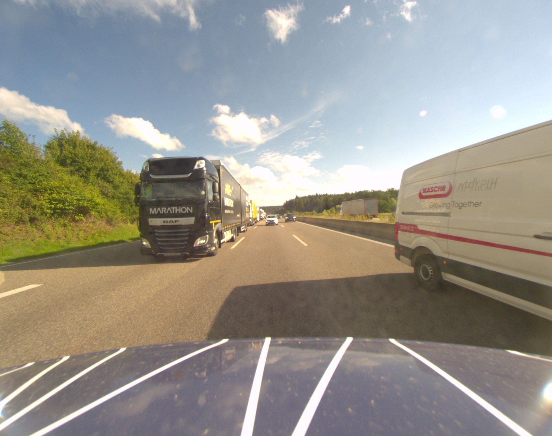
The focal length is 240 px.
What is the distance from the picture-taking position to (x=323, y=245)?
12.3m

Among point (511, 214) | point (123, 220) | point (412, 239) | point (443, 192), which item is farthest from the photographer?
point (123, 220)

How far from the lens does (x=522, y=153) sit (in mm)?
3305

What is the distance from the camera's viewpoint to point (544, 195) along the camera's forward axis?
2.71m

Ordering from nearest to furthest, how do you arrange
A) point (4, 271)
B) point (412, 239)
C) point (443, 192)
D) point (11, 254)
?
point (443, 192), point (412, 239), point (4, 271), point (11, 254)

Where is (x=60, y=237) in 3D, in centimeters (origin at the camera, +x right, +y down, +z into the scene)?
(-1482, 135, 1614)

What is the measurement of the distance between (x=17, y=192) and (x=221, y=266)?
17.1m

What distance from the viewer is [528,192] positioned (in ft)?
9.38

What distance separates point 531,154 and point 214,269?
284 inches

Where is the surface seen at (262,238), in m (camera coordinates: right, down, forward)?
(-0.93, 1.44, 16.49)

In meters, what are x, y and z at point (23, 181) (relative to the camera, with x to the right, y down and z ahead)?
(-17.80, -2.57, 16.47)

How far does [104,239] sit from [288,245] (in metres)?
16.1

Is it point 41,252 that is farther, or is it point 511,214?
point 41,252

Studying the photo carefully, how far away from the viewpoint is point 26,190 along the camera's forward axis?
52.1ft

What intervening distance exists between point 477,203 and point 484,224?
1.00 feet

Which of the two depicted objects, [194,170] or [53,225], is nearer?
[194,170]

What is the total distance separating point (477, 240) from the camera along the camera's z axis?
3.47m

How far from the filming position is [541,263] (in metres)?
2.71

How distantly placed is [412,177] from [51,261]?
43.8ft

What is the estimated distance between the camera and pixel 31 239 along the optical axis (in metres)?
14.1

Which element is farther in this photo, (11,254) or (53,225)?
(53,225)

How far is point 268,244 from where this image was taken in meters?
13.2

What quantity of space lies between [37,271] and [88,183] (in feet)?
70.4
